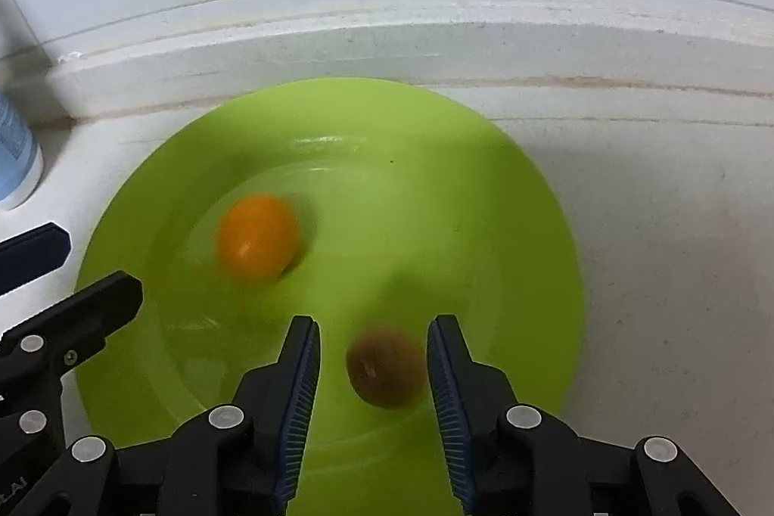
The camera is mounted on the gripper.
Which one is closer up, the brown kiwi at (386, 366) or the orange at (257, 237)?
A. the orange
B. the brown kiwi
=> B.
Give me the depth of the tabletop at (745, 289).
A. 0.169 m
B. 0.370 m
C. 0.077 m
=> A.
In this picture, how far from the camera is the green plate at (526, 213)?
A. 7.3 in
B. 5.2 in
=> A.
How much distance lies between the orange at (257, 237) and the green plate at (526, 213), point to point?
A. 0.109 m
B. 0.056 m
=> A.
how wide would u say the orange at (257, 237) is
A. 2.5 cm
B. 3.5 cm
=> B.
